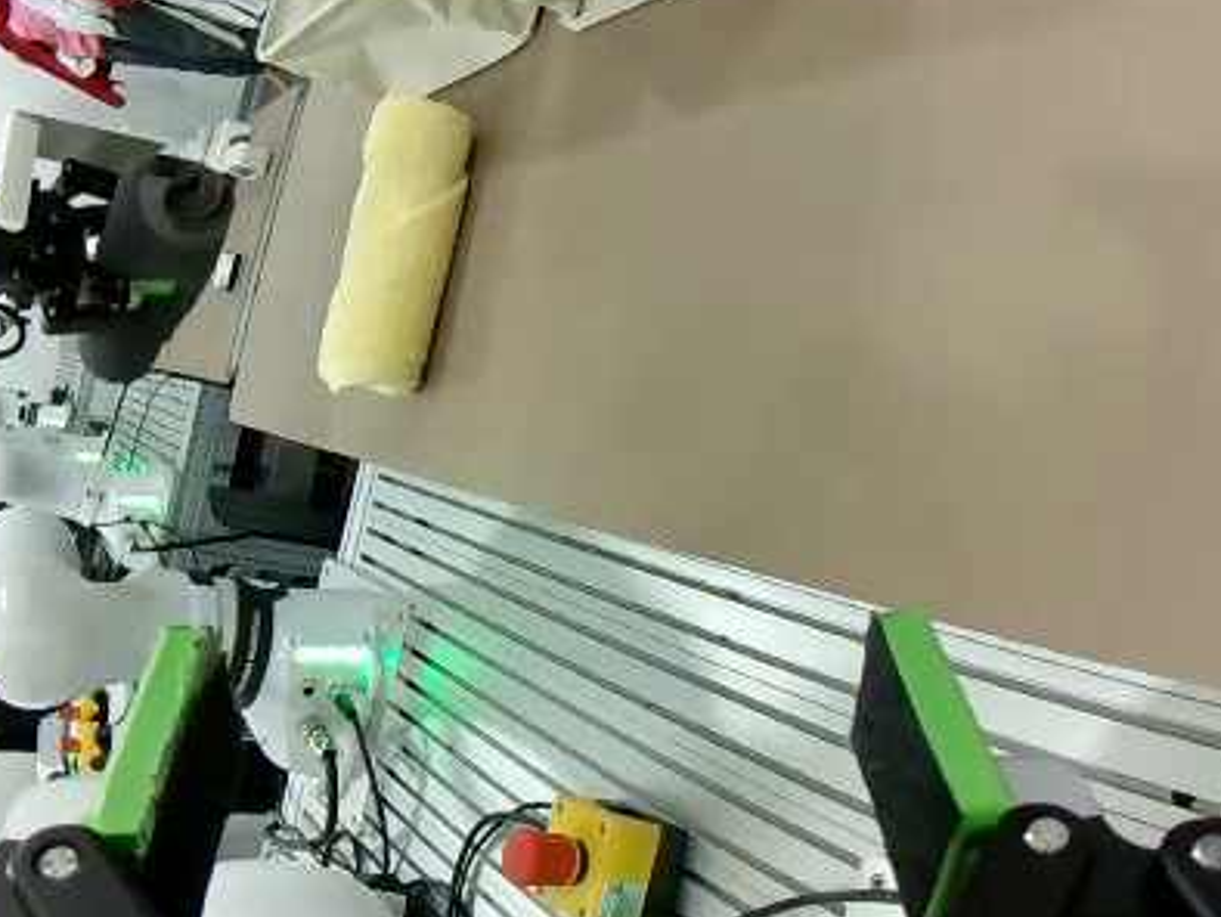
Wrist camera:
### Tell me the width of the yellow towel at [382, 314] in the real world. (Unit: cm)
7.6

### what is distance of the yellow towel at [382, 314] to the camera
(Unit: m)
0.778

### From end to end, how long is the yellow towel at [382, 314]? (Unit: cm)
21.5

